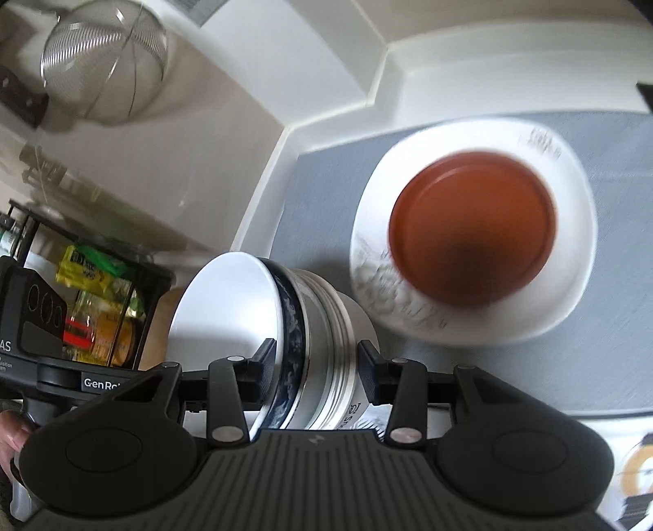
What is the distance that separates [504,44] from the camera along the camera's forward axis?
264mm

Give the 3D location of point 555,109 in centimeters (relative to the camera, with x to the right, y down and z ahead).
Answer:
(25.0, -17.2, 21.1)

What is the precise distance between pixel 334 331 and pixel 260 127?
13.61 inches

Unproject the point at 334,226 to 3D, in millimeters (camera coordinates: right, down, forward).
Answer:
(18, -52, 340)

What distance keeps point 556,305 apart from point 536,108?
23.1 cm

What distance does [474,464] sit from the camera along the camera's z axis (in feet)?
0.144

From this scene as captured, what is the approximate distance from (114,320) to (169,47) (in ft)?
1.592

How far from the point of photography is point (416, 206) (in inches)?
10.55

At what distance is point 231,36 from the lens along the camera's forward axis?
0.875ft

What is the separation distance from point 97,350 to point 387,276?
54.7 cm

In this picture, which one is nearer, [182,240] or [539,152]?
[539,152]

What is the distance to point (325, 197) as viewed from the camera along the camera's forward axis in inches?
14.32

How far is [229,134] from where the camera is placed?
34.8cm

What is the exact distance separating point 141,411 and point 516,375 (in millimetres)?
221

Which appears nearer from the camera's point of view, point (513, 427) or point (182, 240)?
point (513, 427)

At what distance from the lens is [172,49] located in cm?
25.8

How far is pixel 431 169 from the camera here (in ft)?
0.861

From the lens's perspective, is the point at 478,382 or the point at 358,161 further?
the point at 358,161

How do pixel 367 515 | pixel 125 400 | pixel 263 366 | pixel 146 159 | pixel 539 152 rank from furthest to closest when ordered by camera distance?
1. pixel 146 159
2. pixel 539 152
3. pixel 263 366
4. pixel 125 400
5. pixel 367 515

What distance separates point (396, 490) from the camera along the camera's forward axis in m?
0.041

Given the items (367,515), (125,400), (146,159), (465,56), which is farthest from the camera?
(465,56)

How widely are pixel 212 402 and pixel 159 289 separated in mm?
574

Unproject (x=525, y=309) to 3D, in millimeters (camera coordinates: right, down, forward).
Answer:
(142, 25, 173)
